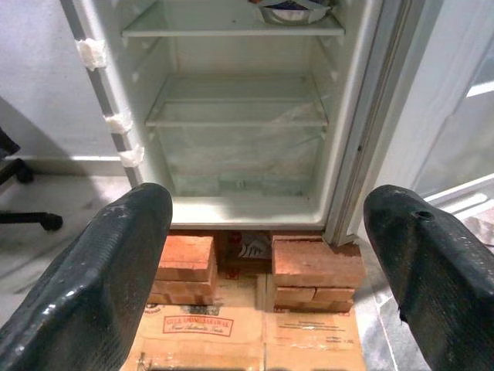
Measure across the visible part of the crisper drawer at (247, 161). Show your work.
True size ~ 34.9 cm
Opposite edges: (166, 161), (316, 161)
Size in the image = 316 - 166 = 150 px
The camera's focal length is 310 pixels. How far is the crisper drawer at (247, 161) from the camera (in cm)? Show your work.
Distance = focal length * true size / size in the image = 310 * 34.9 / 150 = 72.1 cm
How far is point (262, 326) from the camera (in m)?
0.786
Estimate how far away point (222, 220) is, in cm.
74.4
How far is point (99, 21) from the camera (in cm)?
45.8
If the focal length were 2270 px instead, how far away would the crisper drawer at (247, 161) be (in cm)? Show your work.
Distance = focal length * true size / size in the image = 2270 * 34.9 / 150 = 528.2 cm
